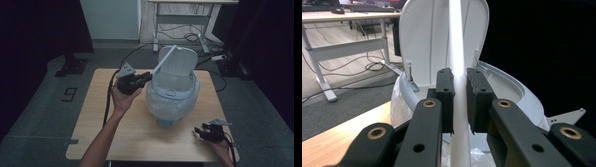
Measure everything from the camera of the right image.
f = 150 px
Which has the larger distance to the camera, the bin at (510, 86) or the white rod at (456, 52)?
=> The bin is more distant.
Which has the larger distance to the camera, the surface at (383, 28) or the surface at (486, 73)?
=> The surface at (383, 28) is more distant.
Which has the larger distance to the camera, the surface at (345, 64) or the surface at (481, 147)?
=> The surface at (345, 64) is more distant.
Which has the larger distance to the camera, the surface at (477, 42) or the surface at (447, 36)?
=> The surface at (477, 42) is more distant.
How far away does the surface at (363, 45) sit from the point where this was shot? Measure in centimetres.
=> Its depth is about 171.5 centimeters.
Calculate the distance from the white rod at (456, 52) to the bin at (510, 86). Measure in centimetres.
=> Approximately 17.7 centimeters.
